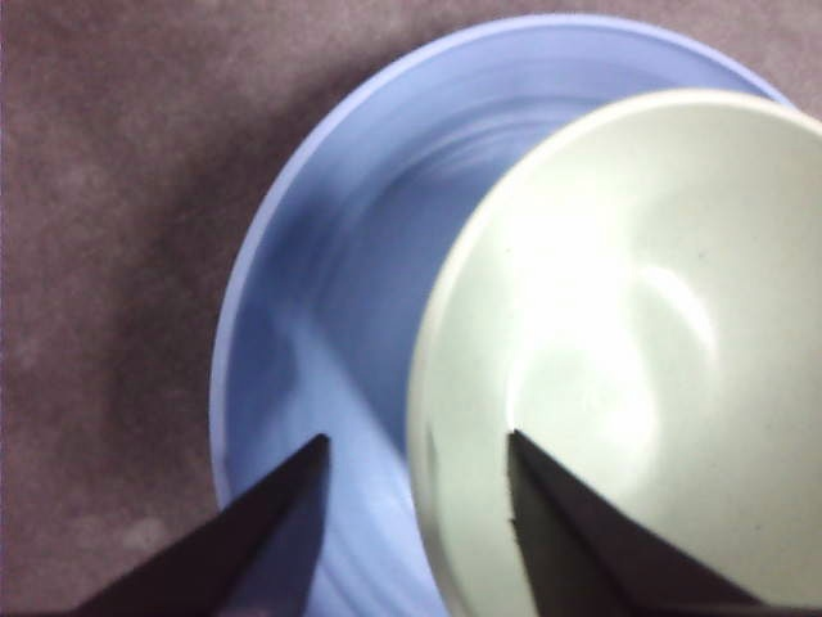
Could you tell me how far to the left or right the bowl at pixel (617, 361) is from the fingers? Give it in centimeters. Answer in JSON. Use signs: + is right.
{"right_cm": 5.6}

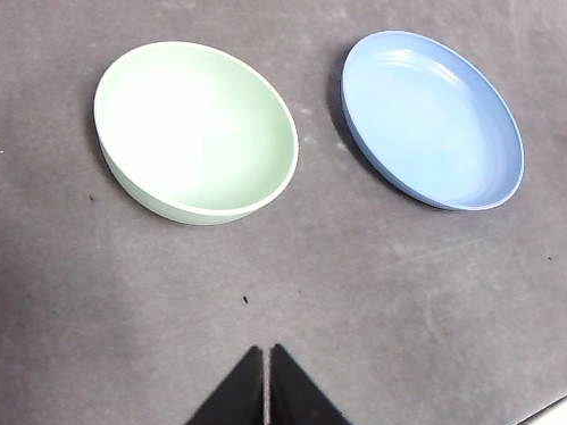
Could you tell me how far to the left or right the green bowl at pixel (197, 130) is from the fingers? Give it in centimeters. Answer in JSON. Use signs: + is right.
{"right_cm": -5.5}

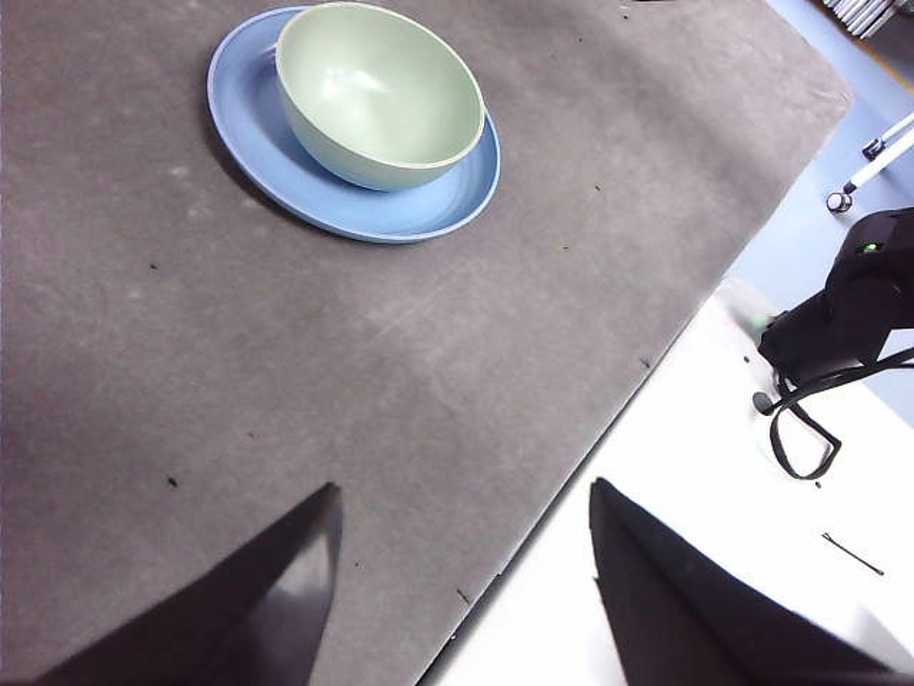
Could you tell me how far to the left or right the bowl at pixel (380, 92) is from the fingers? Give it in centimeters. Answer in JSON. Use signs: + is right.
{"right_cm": -6.5}

